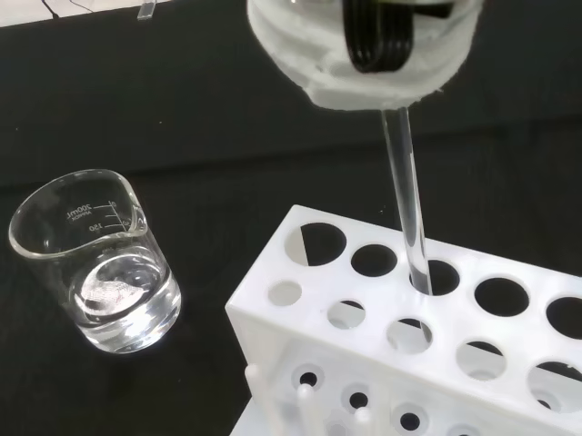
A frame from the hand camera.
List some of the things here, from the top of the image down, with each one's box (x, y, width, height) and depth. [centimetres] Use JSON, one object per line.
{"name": "glass beaker", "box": [9, 170, 172, 183], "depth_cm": 35.2}
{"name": "white test tube rack", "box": [226, 206, 356, 230], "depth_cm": 23.3}

